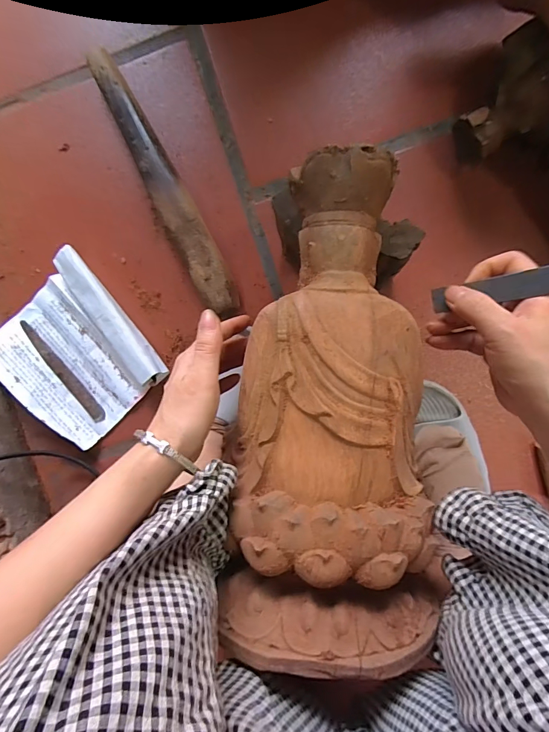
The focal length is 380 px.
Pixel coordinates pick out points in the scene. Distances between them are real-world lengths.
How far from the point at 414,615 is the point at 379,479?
11.8 centimetres

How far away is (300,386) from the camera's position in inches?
11.53

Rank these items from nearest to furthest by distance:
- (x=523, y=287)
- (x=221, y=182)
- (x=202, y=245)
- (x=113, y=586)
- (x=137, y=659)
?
(x=137, y=659)
(x=113, y=586)
(x=523, y=287)
(x=202, y=245)
(x=221, y=182)

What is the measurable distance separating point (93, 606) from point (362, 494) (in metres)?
0.193

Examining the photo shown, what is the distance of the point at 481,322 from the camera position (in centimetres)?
26.8

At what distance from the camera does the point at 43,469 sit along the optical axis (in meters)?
0.544

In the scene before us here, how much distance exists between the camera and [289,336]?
29.3 cm

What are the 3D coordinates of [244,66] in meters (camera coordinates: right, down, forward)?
(-0.042, -0.419, 0.539)

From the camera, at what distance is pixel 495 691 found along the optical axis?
212mm

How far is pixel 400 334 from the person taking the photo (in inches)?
11.69

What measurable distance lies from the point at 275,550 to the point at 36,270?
0.513 m

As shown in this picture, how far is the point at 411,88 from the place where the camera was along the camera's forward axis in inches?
19.64

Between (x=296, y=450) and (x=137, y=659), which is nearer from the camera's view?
(x=137, y=659)

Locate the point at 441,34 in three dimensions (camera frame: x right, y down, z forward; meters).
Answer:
(0.215, -0.427, 0.496)

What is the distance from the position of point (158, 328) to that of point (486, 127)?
1.503 ft

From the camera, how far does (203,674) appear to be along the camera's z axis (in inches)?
7.65

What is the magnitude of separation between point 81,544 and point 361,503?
0.197 meters

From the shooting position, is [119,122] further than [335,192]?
Yes

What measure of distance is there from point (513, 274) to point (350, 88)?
37.6 centimetres

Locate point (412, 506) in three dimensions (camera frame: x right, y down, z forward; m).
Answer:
(0.111, 0.113, 0.310)

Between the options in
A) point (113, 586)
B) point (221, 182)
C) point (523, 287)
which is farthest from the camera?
point (221, 182)

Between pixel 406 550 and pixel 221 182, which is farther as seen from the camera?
pixel 221 182

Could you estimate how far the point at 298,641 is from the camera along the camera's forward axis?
282 mm
